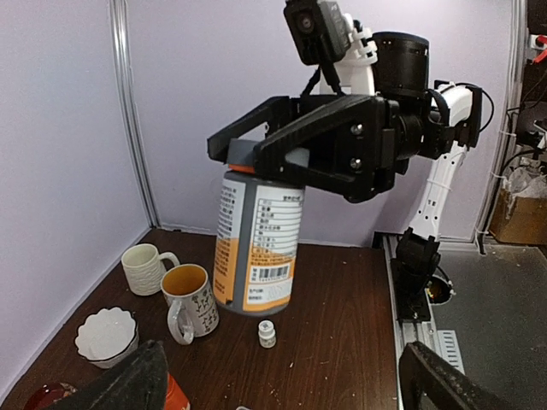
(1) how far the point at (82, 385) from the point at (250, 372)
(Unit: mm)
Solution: The distance is about 325 mm.
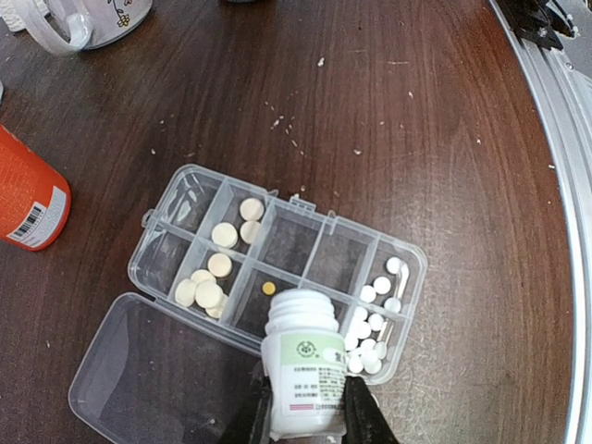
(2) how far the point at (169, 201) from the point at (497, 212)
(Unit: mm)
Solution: The distance is about 182 mm.
